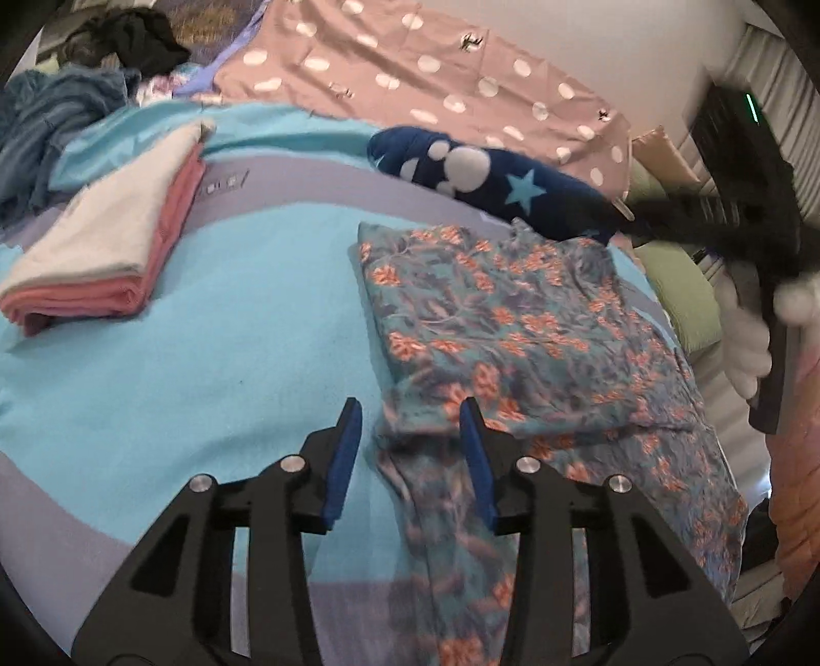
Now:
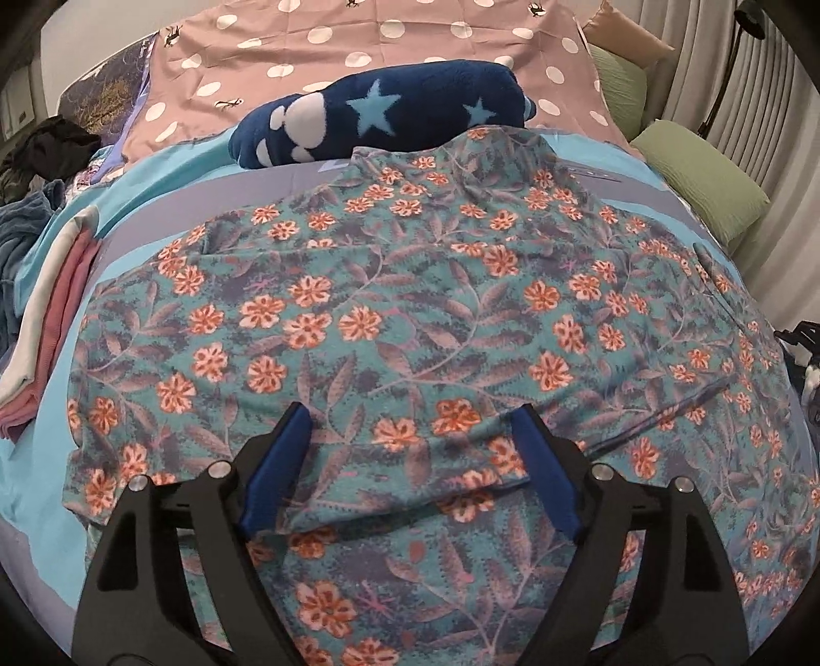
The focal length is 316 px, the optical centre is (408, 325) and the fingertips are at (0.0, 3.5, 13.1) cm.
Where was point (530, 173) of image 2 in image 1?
[602, 278]
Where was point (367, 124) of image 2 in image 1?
[514, 198]
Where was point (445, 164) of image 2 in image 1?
[562, 255]
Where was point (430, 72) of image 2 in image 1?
[567, 184]
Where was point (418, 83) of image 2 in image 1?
[560, 188]
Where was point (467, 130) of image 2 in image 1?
[578, 236]
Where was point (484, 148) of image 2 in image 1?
[586, 253]
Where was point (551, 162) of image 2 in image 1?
[613, 273]
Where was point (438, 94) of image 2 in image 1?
[568, 201]
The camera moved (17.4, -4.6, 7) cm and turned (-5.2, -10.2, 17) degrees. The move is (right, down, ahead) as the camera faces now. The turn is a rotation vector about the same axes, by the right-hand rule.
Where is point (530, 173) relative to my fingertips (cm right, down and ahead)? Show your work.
In image 1: (602, 278)
Lens distortion: too large to triangulate
Estimated depth ~ 21.8 cm
Right of the camera ~ 9.8 cm
Down from the camera ~ -12.2 cm
Offset = (right, down, depth) - fingertips = (9.8, -12.2, 21.8) - (0.0, 3.5, 13.1) = (9.8, -15.7, 8.7) cm
Between the fingers? no
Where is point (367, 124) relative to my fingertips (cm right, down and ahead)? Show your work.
In image 1: (514, 198)
Lens distortion: too large to triangulate
Estimated depth ~ 24.3 cm
Right of the camera ~ -3.8 cm
Down from the camera ~ -18.3 cm
Offset = (right, down, depth) - fingertips = (-3.8, -18.3, 24.3) - (0.0, 3.5, 13.1) = (-3.8, -21.8, 11.2) cm
Between the fingers? no
